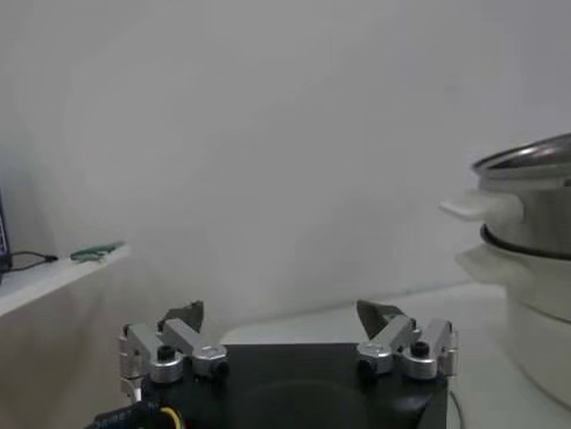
1. Distance of the handle at pixel (492, 208) from the lens?
A. 15.7 centimeters B. 32.1 centimeters C. 65.4 centimeters D. 7.7 centimeters
B
2. If you measured the handle at pixel (492, 208) with a tape, what would you get along its longest side?
A. 3.8 centimeters B. 7.7 centimeters C. 31.2 centimeters D. 15.5 centimeters
B
